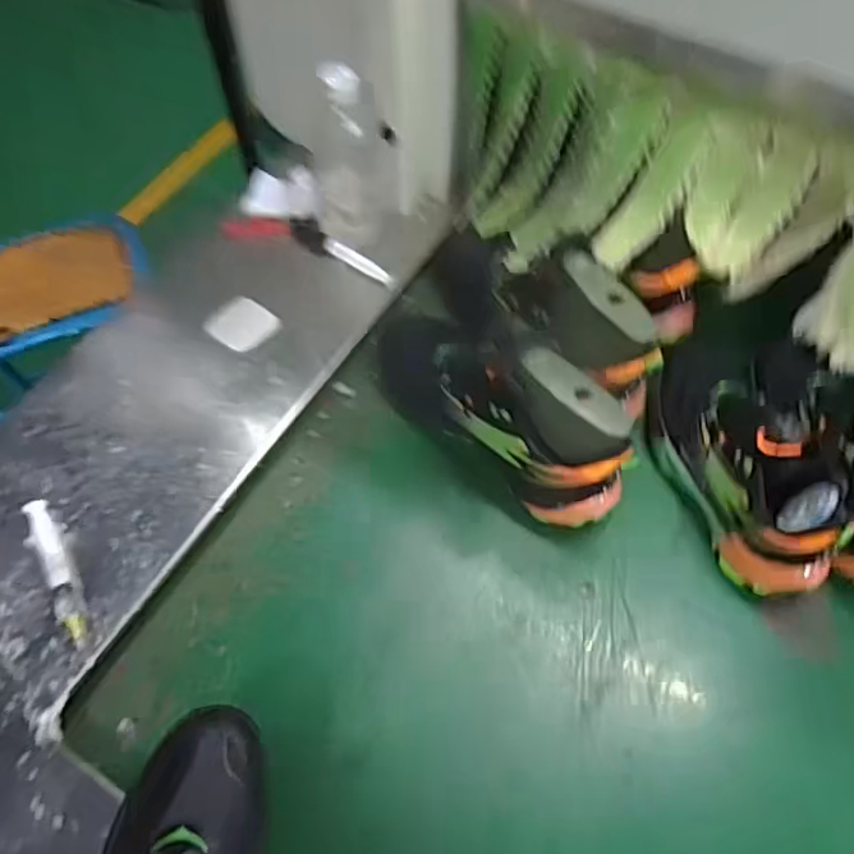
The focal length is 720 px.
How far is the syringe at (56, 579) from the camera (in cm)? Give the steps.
Opposite edges: (32, 501), (83, 645)
True size ≈ 12.4 cm
Apparent size = √((83 − 32)² + (645 − 501)²) = 153 px
Depth = focal length × true size / apparent size = 720 × 12.4 / 153 = 58.4 cm
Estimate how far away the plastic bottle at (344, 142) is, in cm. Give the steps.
Opposite edges: (343, 63), (349, 242)
True size ≈ 17.8 cm
Apparent size = √((349 − 343)² + (242 − 63)²) = 179 px
Depth = focal length × true size / apparent size = 720 × 17.8 / 179 = 71.6 cm
